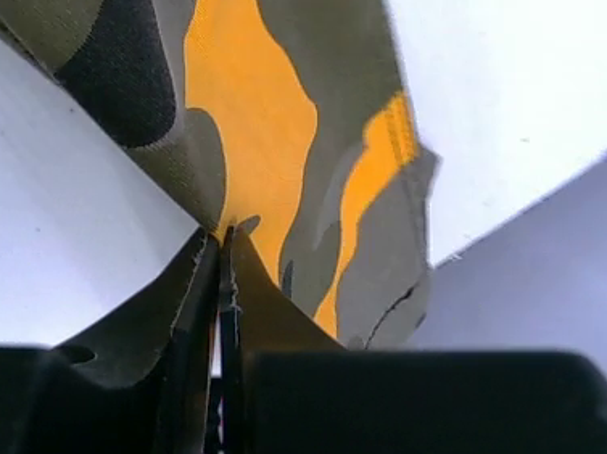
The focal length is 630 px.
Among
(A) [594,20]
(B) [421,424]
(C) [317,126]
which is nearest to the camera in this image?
(B) [421,424]

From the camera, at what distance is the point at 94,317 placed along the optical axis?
250 mm

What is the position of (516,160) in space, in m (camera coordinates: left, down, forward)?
(-0.100, -0.032, 0.307)

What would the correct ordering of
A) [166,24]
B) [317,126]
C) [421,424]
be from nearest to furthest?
[421,424] < [166,24] < [317,126]

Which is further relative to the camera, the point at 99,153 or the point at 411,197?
the point at 411,197

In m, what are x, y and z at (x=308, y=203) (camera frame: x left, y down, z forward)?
(-0.002, -0.010, 0.256)

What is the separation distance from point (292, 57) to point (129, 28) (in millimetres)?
63

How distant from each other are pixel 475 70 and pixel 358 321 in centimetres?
12.7

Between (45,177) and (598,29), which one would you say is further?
(598,29)

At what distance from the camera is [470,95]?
0.894 feet

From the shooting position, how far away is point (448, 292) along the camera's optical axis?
0.364m

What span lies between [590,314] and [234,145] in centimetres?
20.9

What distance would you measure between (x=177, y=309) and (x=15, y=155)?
137 mm

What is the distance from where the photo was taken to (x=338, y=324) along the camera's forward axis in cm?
30.1

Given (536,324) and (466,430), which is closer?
(466,430)

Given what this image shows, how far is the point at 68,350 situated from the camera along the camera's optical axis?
0.076m

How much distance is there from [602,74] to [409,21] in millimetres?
117

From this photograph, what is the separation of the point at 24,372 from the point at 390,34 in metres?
0.226

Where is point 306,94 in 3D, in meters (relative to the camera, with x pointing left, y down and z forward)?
(-0.001, -0.050, 0.234)

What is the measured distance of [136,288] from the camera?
0.823 feet

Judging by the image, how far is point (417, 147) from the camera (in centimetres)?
27.4

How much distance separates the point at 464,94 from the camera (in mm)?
271

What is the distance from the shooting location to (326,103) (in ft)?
0.788
